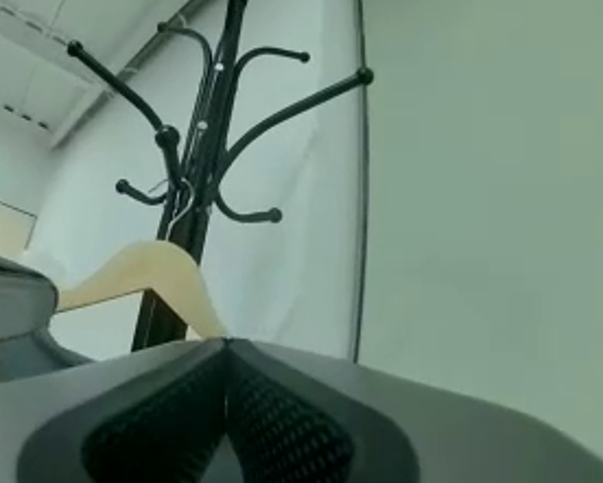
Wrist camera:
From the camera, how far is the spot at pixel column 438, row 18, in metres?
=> 0.721 m
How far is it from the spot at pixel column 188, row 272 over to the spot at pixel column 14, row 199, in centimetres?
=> 412.1 cm
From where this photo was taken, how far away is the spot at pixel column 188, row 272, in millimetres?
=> 291 mm
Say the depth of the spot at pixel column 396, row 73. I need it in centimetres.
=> 77.3 cm
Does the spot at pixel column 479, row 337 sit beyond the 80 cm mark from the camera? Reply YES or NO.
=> NO
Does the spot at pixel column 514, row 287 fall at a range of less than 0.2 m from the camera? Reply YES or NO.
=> NO
